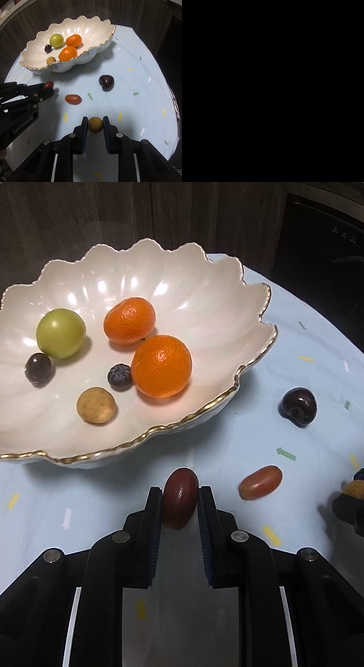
The dark cherry at (x=106, y=82) or the tan longan at (x=95, y=124), which one's closer?
the tan longan
Report the depth value at the red grape tomato at (x=73, y=99). Measure in cm.
15.4 cm
Of the two, pixel (x=118, y=90) and the light blue cloth at (x=143, y=109), which is closest to the camera?
the light blue cloth at (x=143, y=109)
How far back from the lens is pixel (x=118, y=106) (cm)?
14.7 cm
Calculate the distance from the red grape tomato at (x=73, y=99) to the dark cherry at (x=106, y=82). Measure in cm.
6.7 cm
Quick one: depth of pixel (x=91, y=134) (cm)?
13.1 cm
